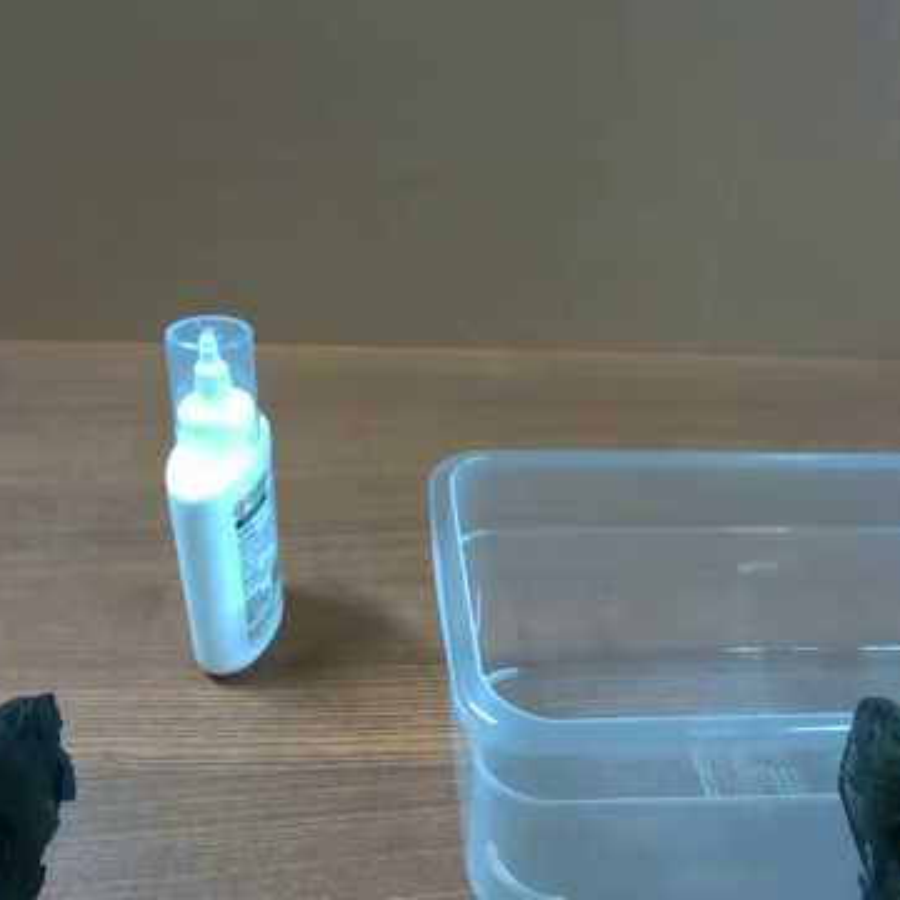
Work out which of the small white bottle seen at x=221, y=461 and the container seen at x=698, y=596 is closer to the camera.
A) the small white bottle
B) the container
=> A
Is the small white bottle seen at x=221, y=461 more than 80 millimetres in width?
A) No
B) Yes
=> A
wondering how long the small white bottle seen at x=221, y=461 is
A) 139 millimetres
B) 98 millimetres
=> A
